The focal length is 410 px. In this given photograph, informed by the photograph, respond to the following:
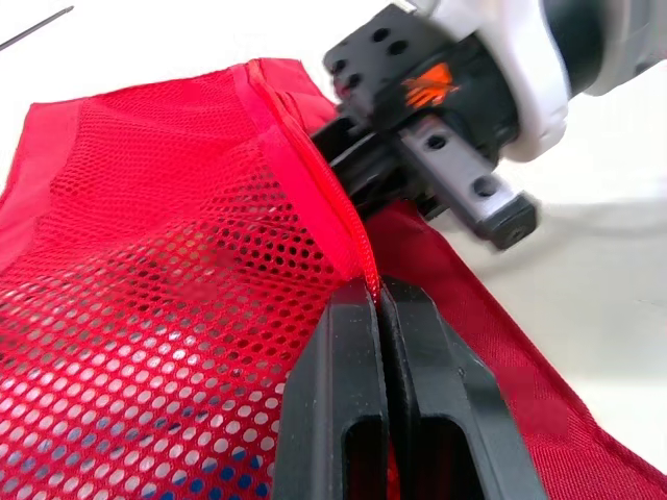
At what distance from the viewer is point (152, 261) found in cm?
13.6

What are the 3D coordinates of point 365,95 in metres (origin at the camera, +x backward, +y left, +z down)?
(-0.106, -0.008, -0.041)

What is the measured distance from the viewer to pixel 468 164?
97 millimetres

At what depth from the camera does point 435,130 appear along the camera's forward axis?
0.10m

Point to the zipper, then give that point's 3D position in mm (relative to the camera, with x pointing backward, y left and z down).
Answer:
(337, 194), at (-112, 0, -16)

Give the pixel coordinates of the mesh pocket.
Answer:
(156, 261)

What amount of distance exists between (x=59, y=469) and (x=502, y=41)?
0.15 metres

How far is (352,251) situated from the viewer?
105 millimetres

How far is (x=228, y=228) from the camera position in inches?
5.39

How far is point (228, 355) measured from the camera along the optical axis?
111 millimetres

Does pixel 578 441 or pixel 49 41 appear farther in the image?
pixel 49 41

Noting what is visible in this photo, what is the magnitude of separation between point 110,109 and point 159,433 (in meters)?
0.20

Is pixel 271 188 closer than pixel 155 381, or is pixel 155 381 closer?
pixel 155 381

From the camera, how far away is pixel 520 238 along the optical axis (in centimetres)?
9.8

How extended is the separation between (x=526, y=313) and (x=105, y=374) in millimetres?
124

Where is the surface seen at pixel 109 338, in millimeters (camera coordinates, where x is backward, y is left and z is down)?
(-120, 67, 25)

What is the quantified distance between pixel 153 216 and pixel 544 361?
0.15 m

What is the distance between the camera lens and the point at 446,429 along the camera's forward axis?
0.187 ft

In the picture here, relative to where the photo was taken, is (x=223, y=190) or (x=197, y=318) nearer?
(x=197, y=318)
